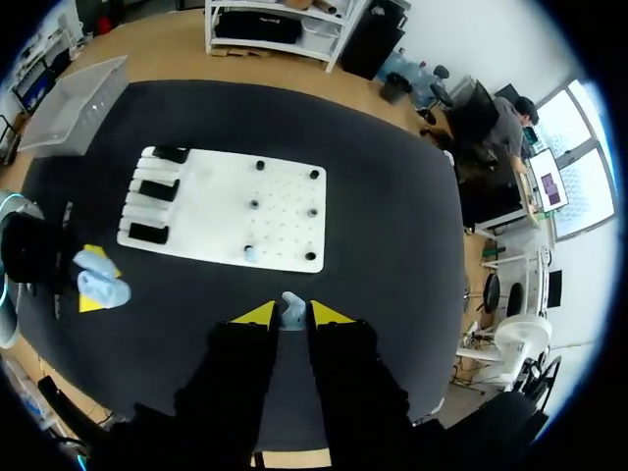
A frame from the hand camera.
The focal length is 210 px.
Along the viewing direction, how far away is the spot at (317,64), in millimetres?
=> Approximately 1480 mm.
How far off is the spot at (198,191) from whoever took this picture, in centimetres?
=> 25.6 cm from the camera.
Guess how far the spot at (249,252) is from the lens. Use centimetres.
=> I'd estimate 22.8 cm.
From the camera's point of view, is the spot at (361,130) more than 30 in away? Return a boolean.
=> false
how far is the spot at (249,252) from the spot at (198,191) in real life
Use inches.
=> 4.6 in or so.
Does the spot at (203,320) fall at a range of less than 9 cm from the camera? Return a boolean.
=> false
